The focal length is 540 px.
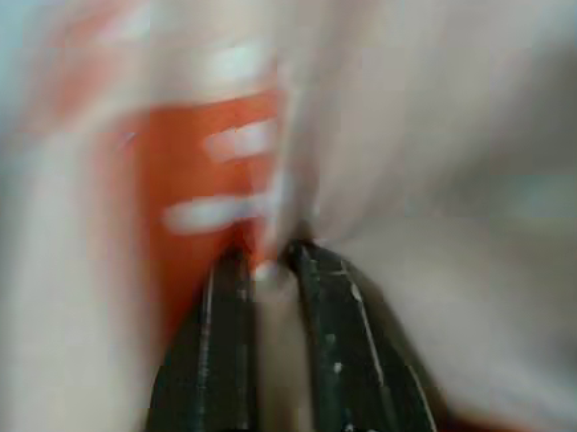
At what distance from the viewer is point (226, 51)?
0.101 metres

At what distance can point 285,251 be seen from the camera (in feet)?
0.309

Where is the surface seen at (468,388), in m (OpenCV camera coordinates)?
(0.026, 0.025, 0.083)

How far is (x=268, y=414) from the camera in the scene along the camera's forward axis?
2.98 inches

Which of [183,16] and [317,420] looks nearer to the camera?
[317,420]

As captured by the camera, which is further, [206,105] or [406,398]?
[206,105]

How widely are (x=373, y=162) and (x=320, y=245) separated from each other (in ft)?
0.059

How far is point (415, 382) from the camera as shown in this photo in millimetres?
70

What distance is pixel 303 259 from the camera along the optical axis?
0.089 meters

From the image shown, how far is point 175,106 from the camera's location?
10.0cm

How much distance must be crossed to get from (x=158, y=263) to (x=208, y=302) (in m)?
0.011

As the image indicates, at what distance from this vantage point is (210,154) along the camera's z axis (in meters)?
0.097

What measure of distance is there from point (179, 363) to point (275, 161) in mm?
39

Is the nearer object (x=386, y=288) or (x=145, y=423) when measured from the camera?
(x=145, y=423)

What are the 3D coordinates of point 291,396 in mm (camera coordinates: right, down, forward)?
(0, 25, 78)

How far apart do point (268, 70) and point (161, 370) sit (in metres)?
0.055

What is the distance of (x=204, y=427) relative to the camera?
0.067 m

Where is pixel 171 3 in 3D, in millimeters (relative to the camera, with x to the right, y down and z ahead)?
(-25, -46, 113)

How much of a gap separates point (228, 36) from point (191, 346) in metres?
0.058

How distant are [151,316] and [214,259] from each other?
0.54 inches

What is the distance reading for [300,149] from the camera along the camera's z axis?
98 mm
